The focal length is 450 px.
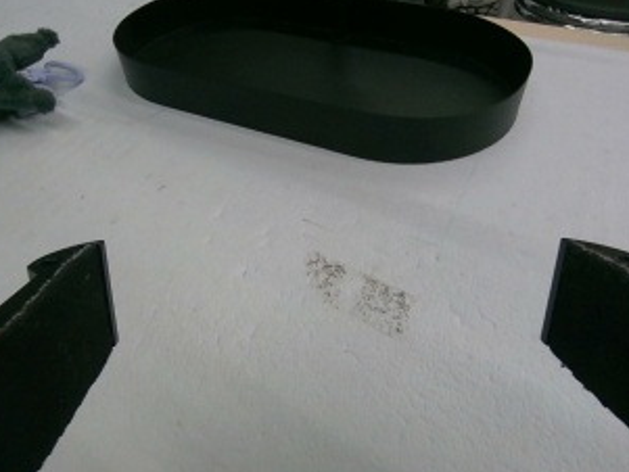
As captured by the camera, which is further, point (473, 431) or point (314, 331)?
point (314, 331)

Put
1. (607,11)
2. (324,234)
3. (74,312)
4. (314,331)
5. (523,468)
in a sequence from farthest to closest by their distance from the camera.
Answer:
(607,11), (324,234), (314,331), (523,468), (74,312)

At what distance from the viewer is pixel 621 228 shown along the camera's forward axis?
8.81 inches

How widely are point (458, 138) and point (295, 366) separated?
0.155 m

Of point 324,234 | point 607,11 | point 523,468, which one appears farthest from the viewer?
point 607,11

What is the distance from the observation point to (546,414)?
159 millimetres

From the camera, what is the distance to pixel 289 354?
0.174 metres

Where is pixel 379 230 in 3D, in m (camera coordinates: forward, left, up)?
(0.222, -0.031, 0.002)

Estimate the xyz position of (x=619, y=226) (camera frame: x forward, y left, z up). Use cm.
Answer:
(22.5, -14.3, 0.4)

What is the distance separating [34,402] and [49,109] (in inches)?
10.68

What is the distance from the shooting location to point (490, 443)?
15.3 cm

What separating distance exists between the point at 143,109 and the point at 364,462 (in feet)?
0.853

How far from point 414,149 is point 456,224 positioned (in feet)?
0.168

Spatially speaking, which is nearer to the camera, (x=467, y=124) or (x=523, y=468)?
(x=523, y=468)

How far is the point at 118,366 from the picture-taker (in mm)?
169

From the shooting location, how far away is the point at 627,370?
0.079 meters

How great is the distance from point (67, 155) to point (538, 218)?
0.265m

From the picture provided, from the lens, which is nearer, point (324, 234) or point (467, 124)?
point (324, 234)

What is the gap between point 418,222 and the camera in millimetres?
226

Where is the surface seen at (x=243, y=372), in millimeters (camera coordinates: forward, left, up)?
(168, 27, -51)

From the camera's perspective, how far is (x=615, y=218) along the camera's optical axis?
228 mm

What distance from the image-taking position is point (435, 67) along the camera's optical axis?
0.335 metres

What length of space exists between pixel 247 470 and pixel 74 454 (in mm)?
60
